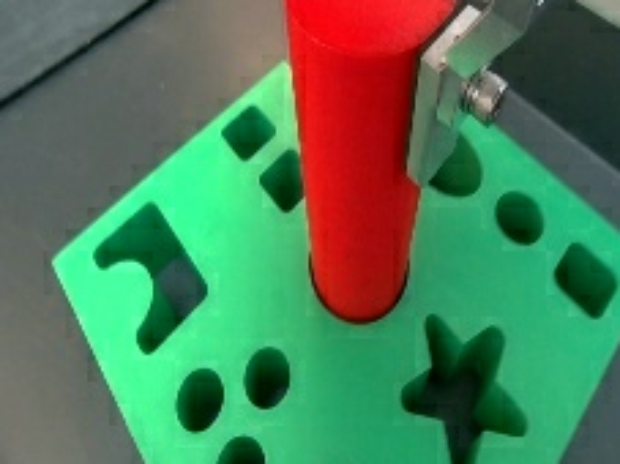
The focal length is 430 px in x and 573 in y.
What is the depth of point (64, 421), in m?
0.243
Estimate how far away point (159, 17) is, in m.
0.395
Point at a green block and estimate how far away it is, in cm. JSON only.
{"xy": [252, 408], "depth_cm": 19.7}
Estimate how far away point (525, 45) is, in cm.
32.4
